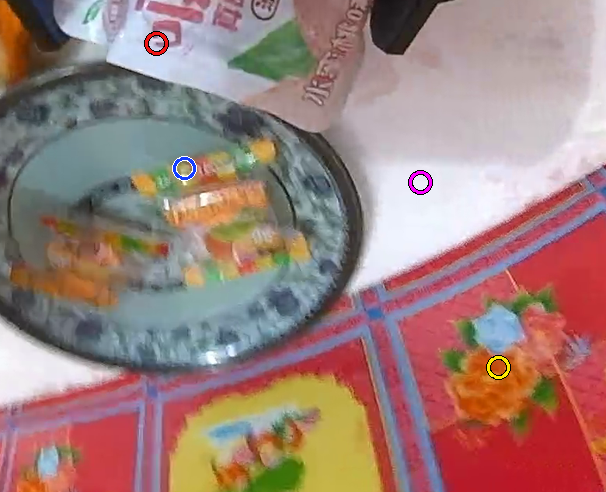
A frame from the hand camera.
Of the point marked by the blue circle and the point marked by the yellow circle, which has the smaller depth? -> The point marked by the blue circle
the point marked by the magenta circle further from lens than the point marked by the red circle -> Yes
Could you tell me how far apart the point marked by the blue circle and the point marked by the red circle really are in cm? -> 7.0 cm
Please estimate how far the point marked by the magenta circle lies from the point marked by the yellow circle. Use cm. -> 9.5 cm
